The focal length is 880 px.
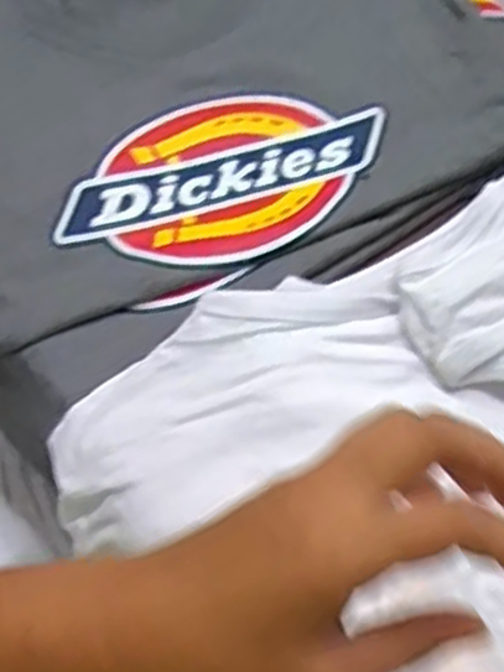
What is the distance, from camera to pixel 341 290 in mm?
541

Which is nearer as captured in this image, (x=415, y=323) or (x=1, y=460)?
(x=415, y=323)

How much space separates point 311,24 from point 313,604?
0.53m

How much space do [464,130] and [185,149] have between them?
7.86 inches

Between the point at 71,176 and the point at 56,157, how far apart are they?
0.064 ft

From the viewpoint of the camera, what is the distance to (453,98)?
621 mm

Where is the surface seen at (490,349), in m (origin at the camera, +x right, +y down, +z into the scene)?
(0.135, 0.008, 0.503)

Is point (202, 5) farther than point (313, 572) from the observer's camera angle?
Yes

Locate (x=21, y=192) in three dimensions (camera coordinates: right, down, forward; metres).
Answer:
(-0.166, -0.103, 0.630)

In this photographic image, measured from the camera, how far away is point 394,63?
65.4cm

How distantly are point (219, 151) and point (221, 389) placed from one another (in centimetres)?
20.6

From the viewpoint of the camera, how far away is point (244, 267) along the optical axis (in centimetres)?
59.5

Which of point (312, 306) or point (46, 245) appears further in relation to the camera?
point (46, 245)

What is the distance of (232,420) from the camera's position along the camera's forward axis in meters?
0.51

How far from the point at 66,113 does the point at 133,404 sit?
25.2 centimetres

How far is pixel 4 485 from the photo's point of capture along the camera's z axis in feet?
2.41

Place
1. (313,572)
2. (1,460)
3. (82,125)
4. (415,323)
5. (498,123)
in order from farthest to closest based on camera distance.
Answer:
(1,460) > (82,125) > (498,123) > (415,323) > (313,572)

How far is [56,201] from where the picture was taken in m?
0.62

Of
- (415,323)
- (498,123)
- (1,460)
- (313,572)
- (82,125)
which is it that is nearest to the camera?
(313,572)

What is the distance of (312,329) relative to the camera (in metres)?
0.52

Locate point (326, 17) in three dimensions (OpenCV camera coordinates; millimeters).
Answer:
(58, -247, 681)

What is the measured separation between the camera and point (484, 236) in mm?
523

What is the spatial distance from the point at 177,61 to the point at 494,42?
0.786ft
